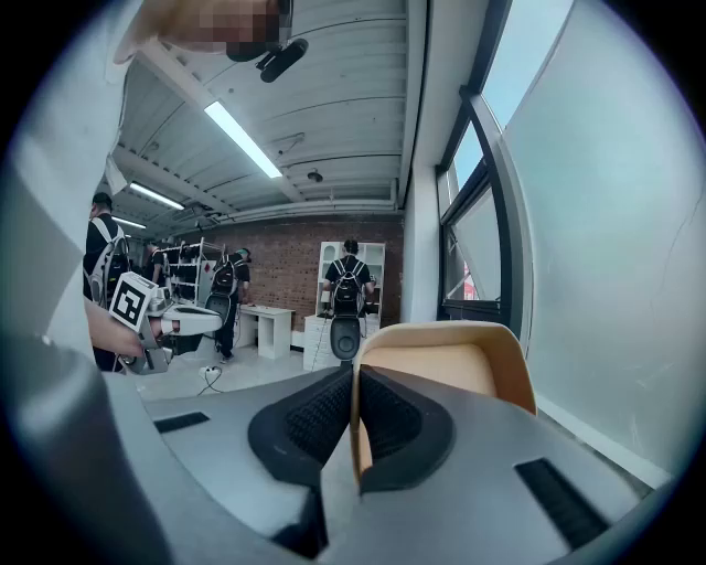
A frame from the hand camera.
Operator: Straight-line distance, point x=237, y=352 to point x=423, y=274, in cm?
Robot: 283.9cm
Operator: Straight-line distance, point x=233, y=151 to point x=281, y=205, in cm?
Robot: 117.3cm
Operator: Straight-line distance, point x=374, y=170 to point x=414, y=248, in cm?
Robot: 143.9cm
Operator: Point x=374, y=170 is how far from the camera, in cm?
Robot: 214.1cm
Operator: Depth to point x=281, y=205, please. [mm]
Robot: 2632mm
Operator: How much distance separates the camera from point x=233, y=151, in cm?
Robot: 163.7cm
